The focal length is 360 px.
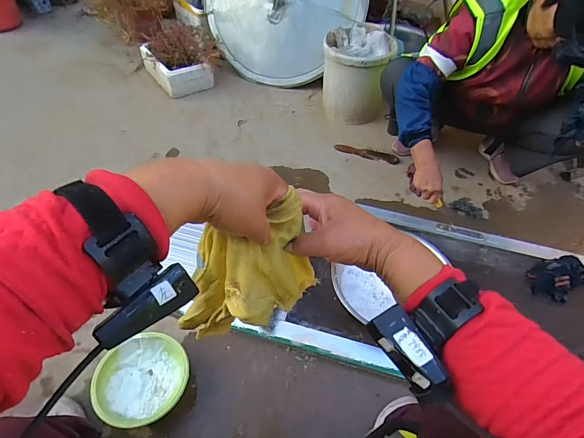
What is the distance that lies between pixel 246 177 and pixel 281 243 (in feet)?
0.339

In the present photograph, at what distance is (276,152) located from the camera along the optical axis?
147.0 cm

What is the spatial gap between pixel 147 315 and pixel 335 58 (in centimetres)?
134.2

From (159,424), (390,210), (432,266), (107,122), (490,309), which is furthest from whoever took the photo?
(107,122)

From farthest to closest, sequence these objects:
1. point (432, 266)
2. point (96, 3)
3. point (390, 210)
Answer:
point (96, 3) > point (390, 210) > point (432, 266)

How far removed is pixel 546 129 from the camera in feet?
3.688

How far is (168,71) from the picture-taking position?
5.318 ft

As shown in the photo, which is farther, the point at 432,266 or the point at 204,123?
the point at 204,123

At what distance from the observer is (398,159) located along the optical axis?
4.627 ft

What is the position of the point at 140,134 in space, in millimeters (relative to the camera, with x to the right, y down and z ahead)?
(-624, -350, 1484)

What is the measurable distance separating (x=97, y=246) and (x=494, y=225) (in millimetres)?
1344

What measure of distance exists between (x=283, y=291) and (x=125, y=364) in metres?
0.640

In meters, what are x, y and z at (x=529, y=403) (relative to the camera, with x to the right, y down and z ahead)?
(0.169, 0.132, 0.257)

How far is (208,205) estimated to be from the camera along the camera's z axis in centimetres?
26.4

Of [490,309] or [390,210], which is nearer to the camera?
[490,309]

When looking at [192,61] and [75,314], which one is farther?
[192,61]

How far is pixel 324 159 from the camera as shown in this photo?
1.446m

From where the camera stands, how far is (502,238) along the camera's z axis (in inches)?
45.83

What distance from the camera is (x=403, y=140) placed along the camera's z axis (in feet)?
3.656

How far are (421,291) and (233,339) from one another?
69.2cm

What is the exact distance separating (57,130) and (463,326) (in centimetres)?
168.4

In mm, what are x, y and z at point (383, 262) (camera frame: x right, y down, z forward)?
(85, 41, 335)

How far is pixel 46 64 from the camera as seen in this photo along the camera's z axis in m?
1.923
